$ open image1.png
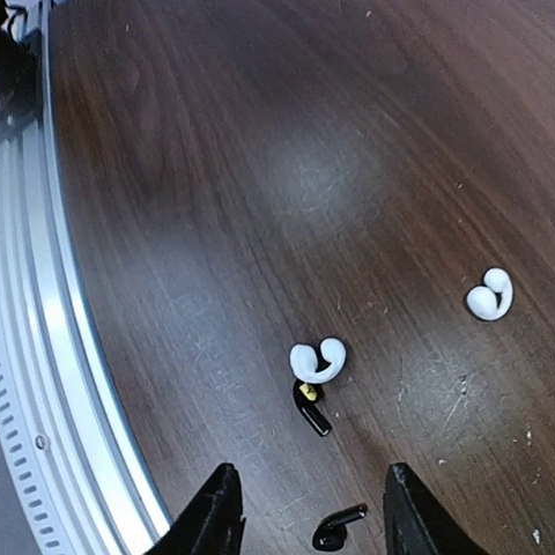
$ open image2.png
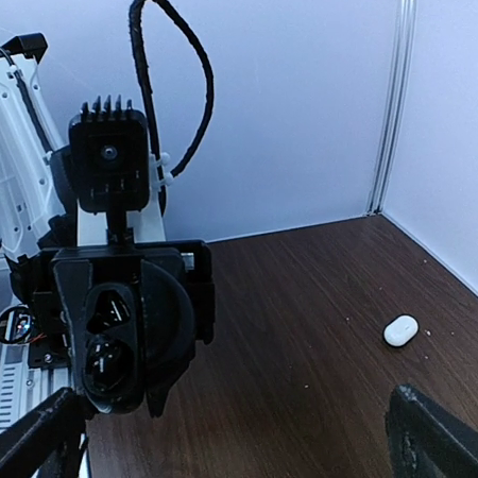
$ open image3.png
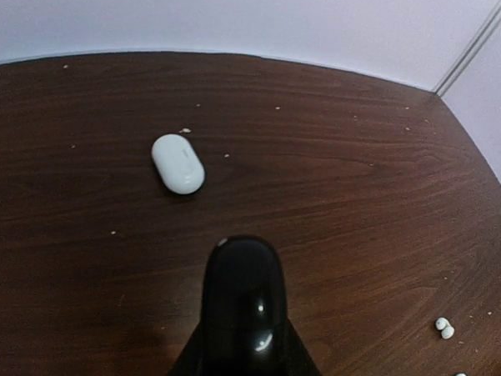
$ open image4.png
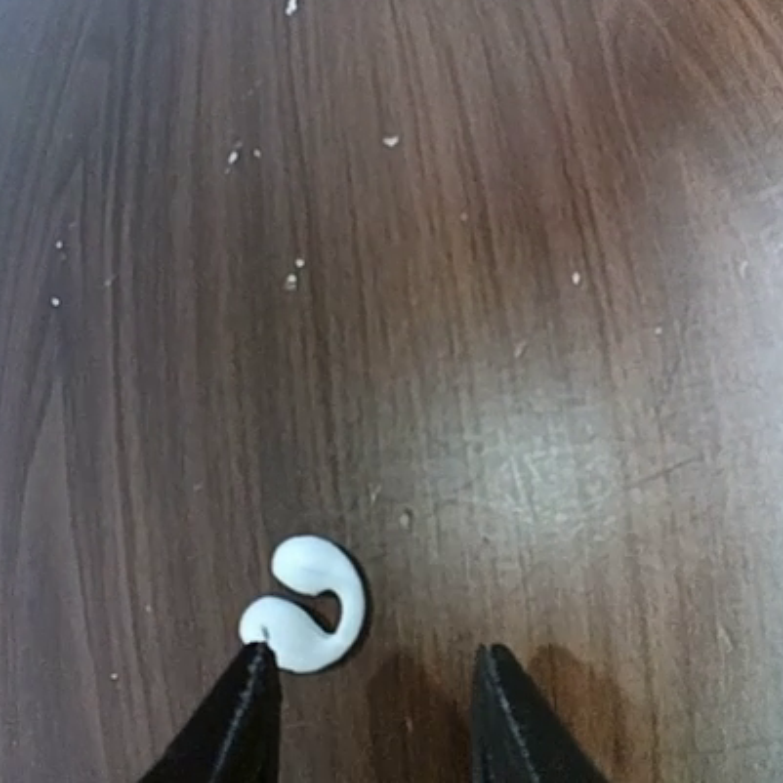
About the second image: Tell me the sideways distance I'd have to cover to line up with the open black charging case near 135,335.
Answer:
Left 3.2 cm
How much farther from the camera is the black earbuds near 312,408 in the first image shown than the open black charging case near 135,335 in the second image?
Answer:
8.7 cm
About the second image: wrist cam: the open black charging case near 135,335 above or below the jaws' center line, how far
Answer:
Up 1.1 cm
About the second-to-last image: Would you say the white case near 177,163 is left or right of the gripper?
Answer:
Left
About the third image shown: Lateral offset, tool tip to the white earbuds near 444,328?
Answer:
Right 23.6 cm
